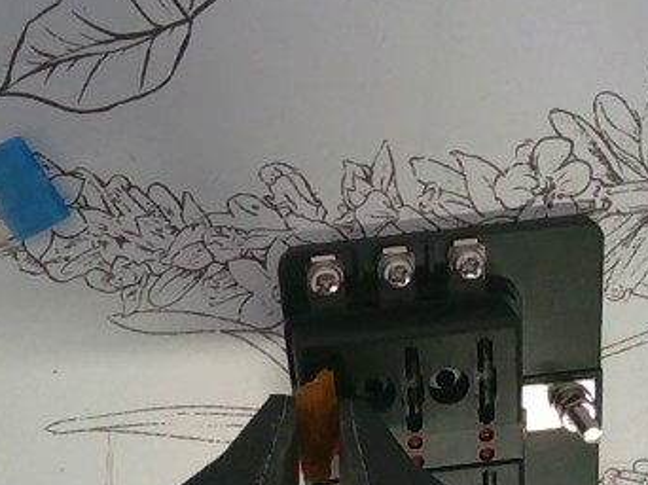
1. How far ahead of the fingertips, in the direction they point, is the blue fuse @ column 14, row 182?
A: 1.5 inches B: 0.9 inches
A
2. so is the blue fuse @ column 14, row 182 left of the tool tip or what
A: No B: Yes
B
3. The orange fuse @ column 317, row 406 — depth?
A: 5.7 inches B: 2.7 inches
A
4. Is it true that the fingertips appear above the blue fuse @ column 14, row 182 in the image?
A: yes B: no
B
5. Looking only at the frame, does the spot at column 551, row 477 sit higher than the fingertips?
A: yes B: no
B
